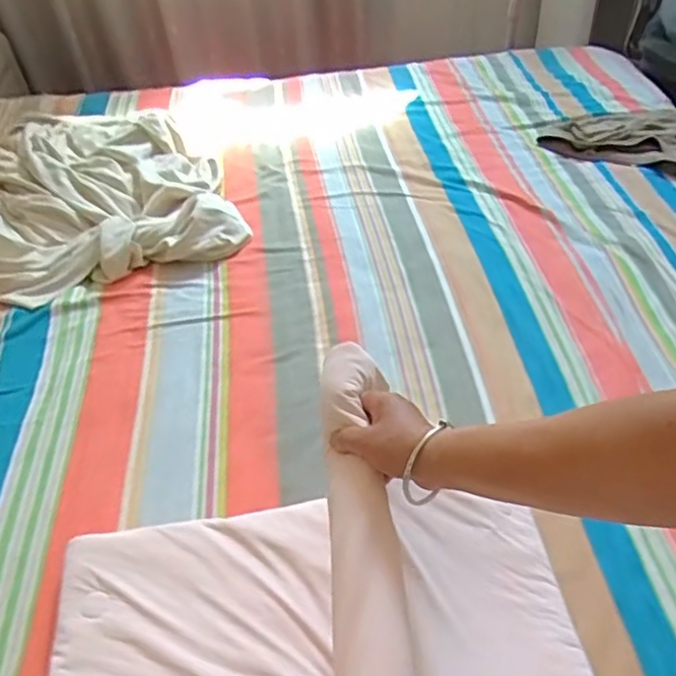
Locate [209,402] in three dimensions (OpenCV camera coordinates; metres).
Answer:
(-0.207, 0.107, 1.072)

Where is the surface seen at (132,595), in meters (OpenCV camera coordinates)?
(-0.246, 0.311, 0.781)

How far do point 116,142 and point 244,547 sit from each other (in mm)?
1081

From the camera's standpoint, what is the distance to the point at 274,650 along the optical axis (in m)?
0.725

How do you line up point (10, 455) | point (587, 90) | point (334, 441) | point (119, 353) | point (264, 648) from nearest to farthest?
point (334, 441) < point (264, 648) < point (10, 455) < point (119, 353) < point (587, 90)

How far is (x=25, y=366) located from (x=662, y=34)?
2.078m

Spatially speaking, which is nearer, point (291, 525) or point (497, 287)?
point (291, 525)

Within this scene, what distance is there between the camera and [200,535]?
0.838 meters

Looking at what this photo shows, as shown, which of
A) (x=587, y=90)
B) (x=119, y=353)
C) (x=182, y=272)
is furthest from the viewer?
(x=587, y=90)

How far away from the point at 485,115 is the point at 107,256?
1041mm

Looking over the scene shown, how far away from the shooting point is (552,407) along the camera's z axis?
101.4 centimetres

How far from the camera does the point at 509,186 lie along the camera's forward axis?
1452 millimetres

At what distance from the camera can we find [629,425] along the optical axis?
0.381 metres

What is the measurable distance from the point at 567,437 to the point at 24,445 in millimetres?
883

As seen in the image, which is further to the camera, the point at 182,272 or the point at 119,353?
the point at 182,272

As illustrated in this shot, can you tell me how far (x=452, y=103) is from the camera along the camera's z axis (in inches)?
71.51

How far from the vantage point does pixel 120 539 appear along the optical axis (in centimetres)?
83.5

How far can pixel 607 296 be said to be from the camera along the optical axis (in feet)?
3.778

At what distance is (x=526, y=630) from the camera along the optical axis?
0.641m

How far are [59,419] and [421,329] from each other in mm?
617

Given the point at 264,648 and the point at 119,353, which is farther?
the point at 119,353

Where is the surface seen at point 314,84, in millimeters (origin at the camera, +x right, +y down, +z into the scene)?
(-65, -753, 2010)

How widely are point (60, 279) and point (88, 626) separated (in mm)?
735
